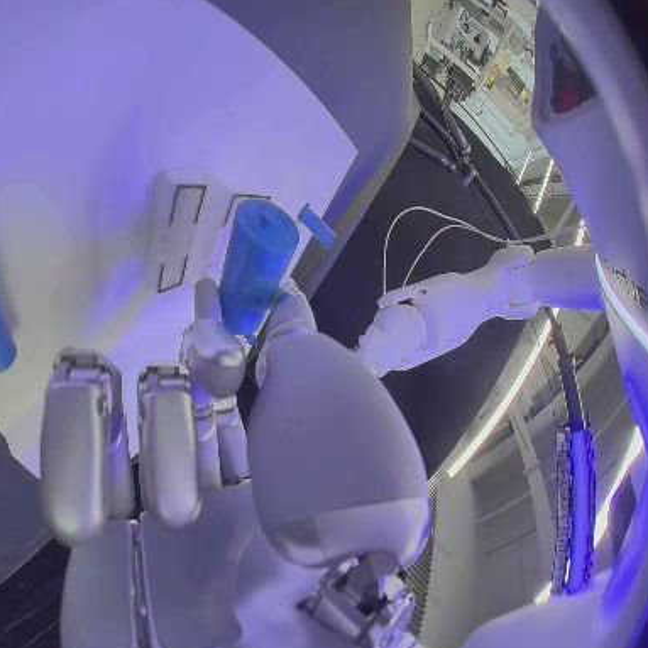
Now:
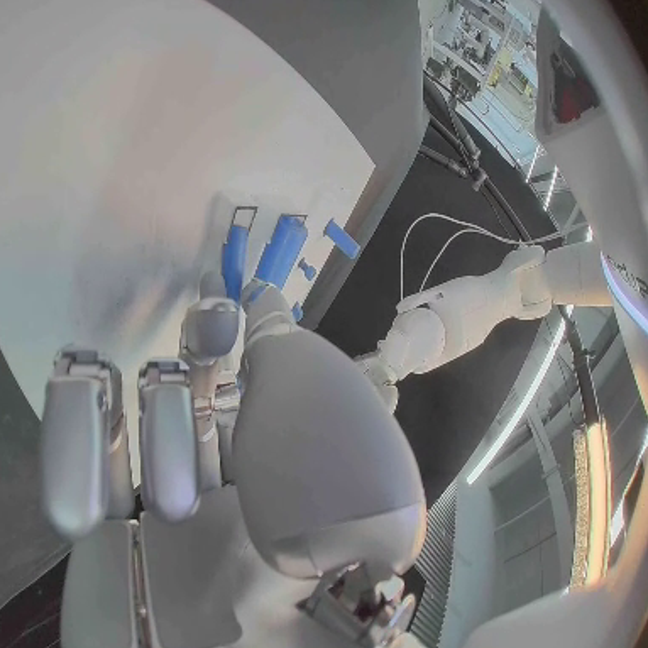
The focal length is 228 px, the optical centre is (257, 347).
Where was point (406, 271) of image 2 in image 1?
[389, 265]
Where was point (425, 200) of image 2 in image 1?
[412, 193]
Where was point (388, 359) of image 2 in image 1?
[367, 356]
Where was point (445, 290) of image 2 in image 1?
[429, 286]
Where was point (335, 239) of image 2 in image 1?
[313, 229]
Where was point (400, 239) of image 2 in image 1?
[383, 231]
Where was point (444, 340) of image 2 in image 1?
[426, 338]
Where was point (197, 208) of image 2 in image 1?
[135, 195]
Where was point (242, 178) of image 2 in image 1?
[192, 158]
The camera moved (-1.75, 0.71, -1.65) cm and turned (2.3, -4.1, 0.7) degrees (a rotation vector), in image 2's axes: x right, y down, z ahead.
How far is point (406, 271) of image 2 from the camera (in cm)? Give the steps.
In image 1: (389, 265)
Lens distortion: too large to triangulate
Depth by eye ≈ 60.5 cm
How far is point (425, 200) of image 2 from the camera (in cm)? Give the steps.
In image 1: (412, 193)
Lens distortion: too large to triangulate
Depth by eye ≈ 51.8 cm
